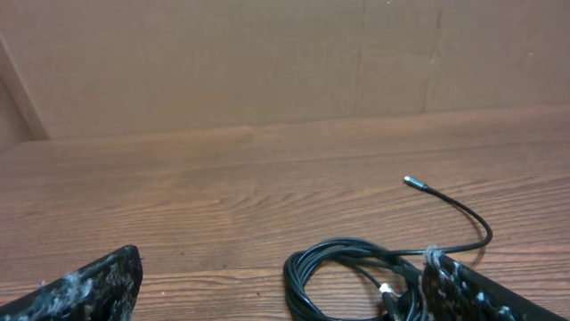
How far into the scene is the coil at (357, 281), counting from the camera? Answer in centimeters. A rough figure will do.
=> 28 centimeters
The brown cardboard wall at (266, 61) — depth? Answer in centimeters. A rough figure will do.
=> 55 centimeters
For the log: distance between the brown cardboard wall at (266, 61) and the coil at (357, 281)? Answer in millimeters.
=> 425 millimeters
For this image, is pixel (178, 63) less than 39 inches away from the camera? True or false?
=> true
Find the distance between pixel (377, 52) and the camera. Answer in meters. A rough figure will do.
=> 0.55 meters
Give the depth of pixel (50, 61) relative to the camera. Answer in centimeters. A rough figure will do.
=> 54 centimeters
